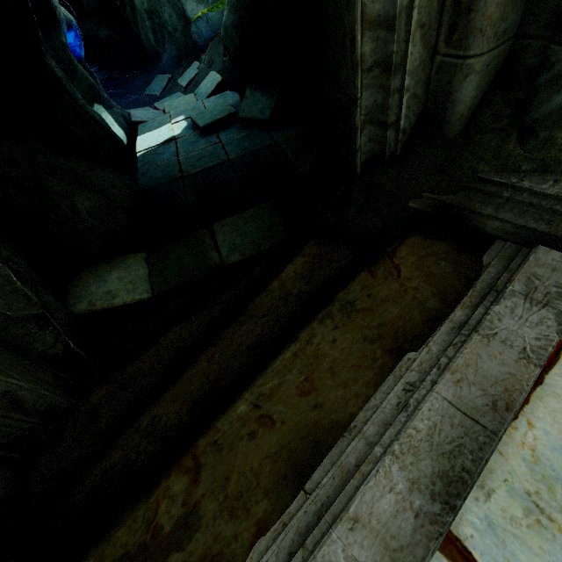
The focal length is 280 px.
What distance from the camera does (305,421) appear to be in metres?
1.23

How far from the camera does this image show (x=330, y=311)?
60.1 inches

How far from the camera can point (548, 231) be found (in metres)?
1.32

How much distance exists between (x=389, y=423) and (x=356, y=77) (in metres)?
1.59

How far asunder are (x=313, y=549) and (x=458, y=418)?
25.4 inches

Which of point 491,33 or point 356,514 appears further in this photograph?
point 491,33

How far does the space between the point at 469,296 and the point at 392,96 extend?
1.08 meters

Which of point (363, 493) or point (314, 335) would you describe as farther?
point (314, 335)

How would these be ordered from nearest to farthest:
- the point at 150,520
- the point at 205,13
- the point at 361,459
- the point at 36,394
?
the point at 361,459
the point at 150,520
the point at 36,394
the point at 205,13

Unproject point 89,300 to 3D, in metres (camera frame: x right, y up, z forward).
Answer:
(-1.89, -0.19, 2.77)

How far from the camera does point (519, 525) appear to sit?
0.83 meters

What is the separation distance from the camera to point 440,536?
0.83m

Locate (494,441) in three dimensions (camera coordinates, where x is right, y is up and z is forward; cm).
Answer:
(71, -53, 93)

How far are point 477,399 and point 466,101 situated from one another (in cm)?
135

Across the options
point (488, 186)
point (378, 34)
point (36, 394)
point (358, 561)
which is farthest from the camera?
point (36, 394)

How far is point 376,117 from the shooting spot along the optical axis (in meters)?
1.56

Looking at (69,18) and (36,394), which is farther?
(69,18)

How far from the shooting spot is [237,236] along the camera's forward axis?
3.16 meters

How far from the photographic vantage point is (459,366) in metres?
1.09

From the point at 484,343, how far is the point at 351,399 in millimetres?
582

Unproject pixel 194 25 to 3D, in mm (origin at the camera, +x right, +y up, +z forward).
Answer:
(-2099, 6192, 6820)

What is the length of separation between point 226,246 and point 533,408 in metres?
2.72

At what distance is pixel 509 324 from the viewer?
1.14 metres
